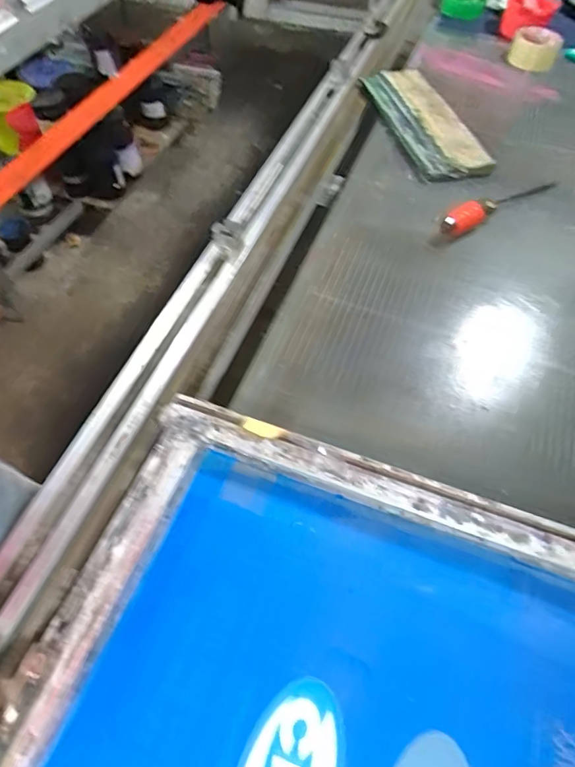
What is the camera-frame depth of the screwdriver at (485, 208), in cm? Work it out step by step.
Edges: (449, 238), (555, 182)
Physical span parallel to the image plane ≈ 19.1 cm
Span in the image = √((555 - 449)² + (238 - 182)²) = 120 px
Focal length ≈ 490 px
Depth = focal length · physical span / span in the image = 490 · 19.1 / 120 = 78.0 cm
